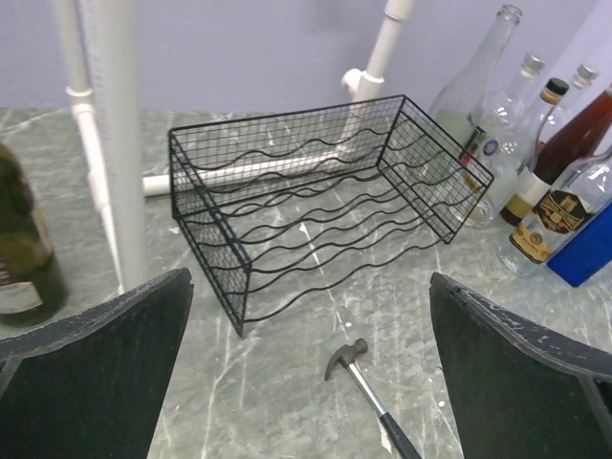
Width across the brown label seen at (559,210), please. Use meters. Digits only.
0.06
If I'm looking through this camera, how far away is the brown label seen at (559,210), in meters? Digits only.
0.57
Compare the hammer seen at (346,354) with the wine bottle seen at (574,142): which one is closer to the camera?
hammer
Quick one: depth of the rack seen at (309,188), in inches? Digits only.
26
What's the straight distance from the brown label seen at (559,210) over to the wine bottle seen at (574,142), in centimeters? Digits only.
13
